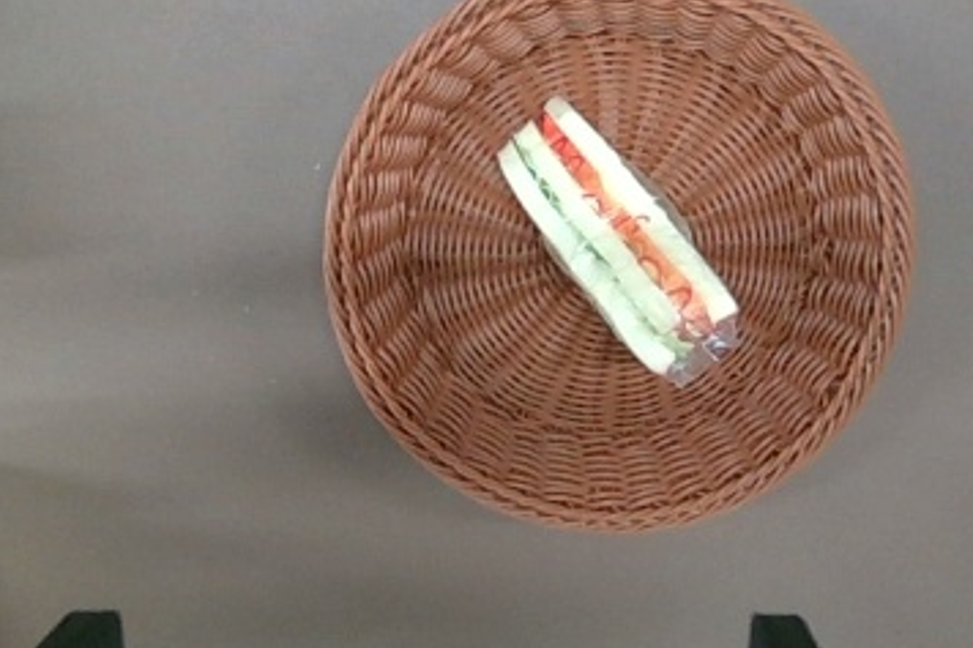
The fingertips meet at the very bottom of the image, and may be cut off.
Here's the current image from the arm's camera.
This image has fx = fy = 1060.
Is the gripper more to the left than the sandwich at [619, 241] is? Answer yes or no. yes
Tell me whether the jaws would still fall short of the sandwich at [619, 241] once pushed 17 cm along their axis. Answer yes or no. yes
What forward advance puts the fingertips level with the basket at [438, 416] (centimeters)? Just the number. 39.3
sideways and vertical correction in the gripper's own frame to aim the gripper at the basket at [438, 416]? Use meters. left: 0.031 and down: 0.081
